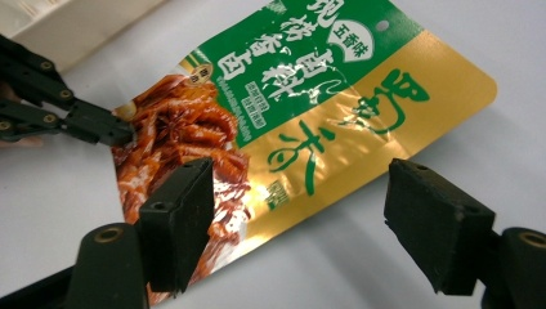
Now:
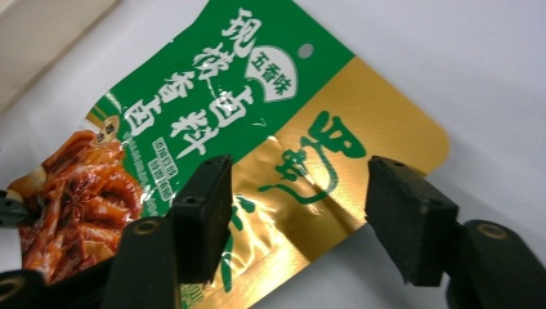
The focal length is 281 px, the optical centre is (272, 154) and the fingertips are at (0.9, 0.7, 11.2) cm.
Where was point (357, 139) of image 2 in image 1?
[422, 88]
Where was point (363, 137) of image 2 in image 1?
[428, 86]
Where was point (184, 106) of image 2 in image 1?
[273, 60]
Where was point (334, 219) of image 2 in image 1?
[399, 146]
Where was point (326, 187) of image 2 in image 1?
[394, 123]
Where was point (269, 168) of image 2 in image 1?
[347, 108]
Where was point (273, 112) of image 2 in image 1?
[351, 69]
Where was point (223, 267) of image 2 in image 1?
[308, 176]
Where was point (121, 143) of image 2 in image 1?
[215, 84]
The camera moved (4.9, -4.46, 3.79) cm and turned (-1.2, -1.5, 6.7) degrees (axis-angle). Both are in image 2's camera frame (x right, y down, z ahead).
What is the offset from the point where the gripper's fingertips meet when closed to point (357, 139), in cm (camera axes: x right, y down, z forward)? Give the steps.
Same point in image 1: (422, 88)
Lens distortion: small
With the camera's turn undone = (422, 88) rotated by (1.2, 1.5, -6.7) degrees = (423, 63)
Disparity in y = 63 - 139 = -76 px
Pixels from centre = 63 - 154 = -91 px
Depth = (focal length * move down - pixels from centre * move ahead) / disparity = (281 * (-4.46) - (-91) * 3.79) / (-76) = (-1253.26 - (-344.89)) / (-76) = -908.37 / (-76) = 12.0 cm
Right of the camera = (x - centre x) * depth / focal length = (357 - 272) * 12.0 / 281 = 3.6 cm
Down from the camera = (y - centre y) * depth / focal length = (139 - 154) * 12.0 / 281 = -0.6 cm
From the fingertips = (right, down, depth) - fingertips = (3.6, -0.6, 12.0) - (0.9, 0.7, 11.2) = (2.7, -1.3, 0.8) cm
Would the fingertips close on that exact spot? maybe
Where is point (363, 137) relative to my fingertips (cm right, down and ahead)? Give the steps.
Same point in image 1: (428, 86)
Lens distortion: small
With the camera's turn undone = (428, 86) rotated by (1.2, 1.5, -6.7) degrees = (429, 60)
Disparity in y = 60 - 137 = -77 px
Pixels from centre = 60 - 154 = -94 px
Depth = (focal length * move down - pixels from centre * move ahead) / disparity = (281 * (-4.46) - (-94) * 3.79) / (-77) = (-1253.26 - (-356.26)) / (-77) = -897 / (-77) = 11.6 cm
Right of the camera = (x - centre x) * depth / focal length = (363 - 272) * 11.6 / 281 = 3.8 cm
Down from the camera = (y - centre y) * depth / focal length = (137 - 154) * 11.6 / 281 = -0.7 cm
From the fingertips = (right, down, depth) - fingertips = (3.8, -0.7, 11.6) - (0.9, 0.7, 11.2) = (2.9, -1.4, 0.4) cm
Would the fingertips close on that exact spot? maybe
